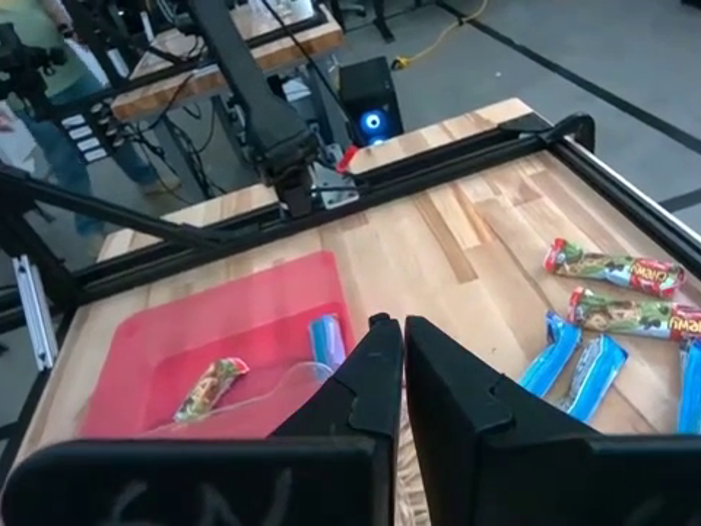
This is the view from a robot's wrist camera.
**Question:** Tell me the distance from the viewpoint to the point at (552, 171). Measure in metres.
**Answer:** ~0.628 metres

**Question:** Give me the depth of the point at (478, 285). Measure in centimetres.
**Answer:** ~51.5 centimetres

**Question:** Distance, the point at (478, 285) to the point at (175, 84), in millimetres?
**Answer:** ~1364 millimetres

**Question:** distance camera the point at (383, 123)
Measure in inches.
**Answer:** ~79.4 inches

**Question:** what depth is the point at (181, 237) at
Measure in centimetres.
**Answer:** ~66.1 centimetres

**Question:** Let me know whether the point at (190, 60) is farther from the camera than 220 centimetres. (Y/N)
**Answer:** N

